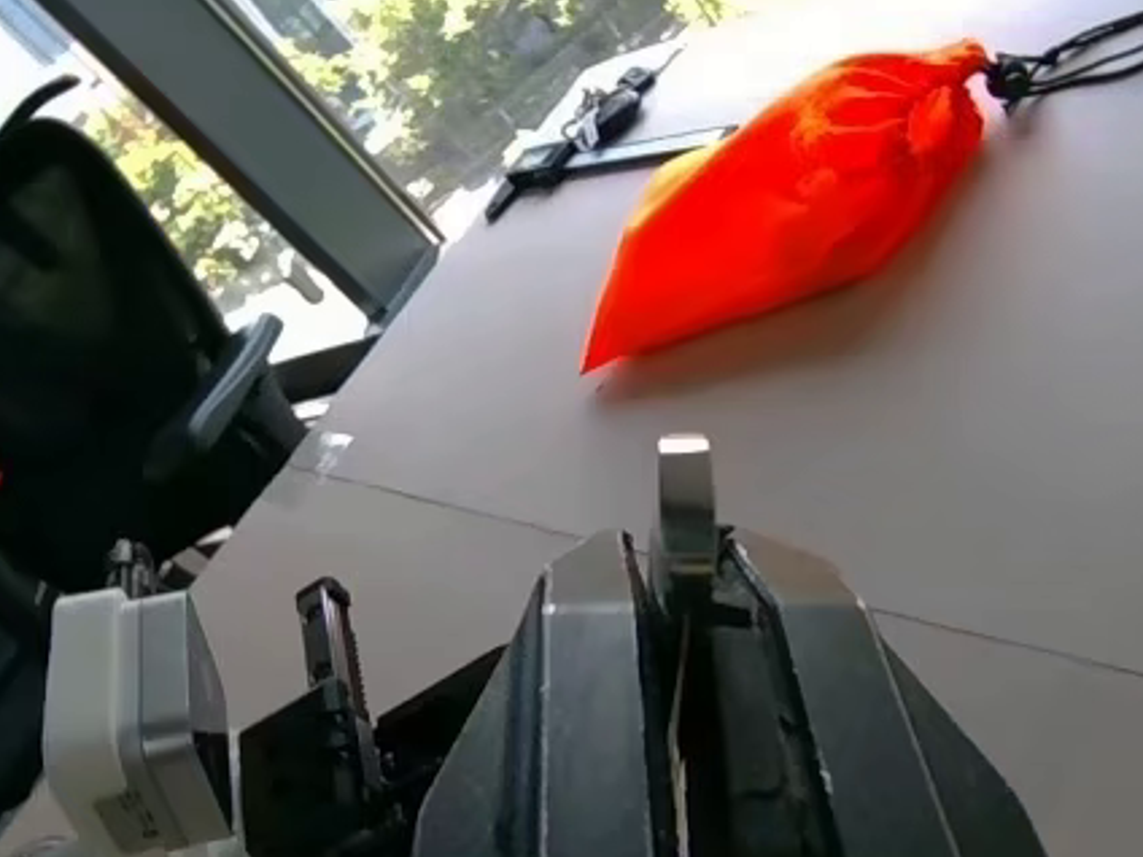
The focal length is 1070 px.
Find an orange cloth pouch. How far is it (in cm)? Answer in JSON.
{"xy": [769, 216], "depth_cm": 43.7}
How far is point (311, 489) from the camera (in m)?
0.71
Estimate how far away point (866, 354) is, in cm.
42.3
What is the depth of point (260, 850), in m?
0.24
